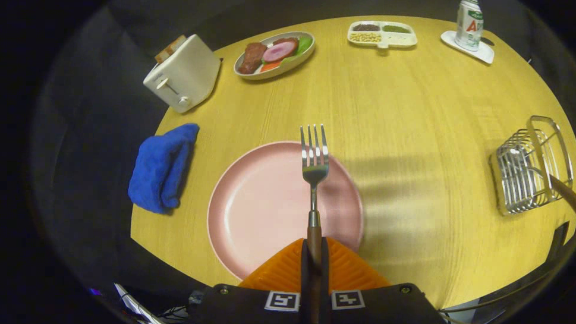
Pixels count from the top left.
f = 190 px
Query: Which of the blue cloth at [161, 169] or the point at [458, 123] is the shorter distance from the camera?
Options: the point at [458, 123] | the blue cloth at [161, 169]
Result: the point at [458, 123]
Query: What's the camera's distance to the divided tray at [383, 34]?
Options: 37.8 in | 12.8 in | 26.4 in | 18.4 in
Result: 12.8 in
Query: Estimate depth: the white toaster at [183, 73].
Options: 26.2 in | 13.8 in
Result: 13.8 in
